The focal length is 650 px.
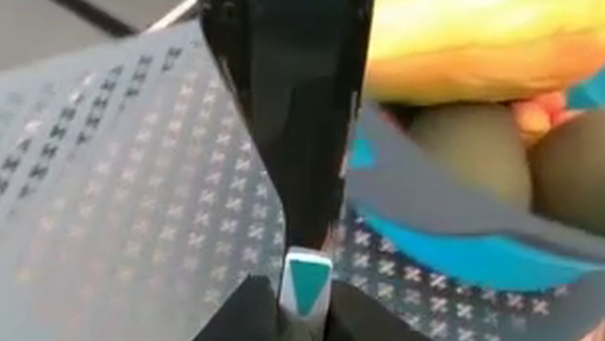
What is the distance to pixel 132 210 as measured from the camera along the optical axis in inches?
9.64

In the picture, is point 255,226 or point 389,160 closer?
point 389,160

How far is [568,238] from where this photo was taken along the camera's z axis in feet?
0.607

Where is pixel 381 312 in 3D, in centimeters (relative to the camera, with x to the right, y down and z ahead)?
(1.1, 2.0, 9.2)

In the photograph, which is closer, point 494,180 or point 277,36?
point 277,36

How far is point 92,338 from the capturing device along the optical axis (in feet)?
0.688

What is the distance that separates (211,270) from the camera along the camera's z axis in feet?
0.786

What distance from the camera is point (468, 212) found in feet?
0.594

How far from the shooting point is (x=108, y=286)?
223 mm

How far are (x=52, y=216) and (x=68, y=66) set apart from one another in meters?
0.081

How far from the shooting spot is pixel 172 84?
0.958 ft

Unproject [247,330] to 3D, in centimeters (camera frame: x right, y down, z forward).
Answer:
(-0.7, 2.1, 8.2)

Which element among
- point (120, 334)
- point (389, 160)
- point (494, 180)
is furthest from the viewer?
point (494, 180)

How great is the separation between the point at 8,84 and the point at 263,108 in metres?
0.213

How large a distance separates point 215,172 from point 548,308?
0.483 ft

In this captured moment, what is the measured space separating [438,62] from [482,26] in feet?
0.060

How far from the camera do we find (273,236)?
0.257 metres
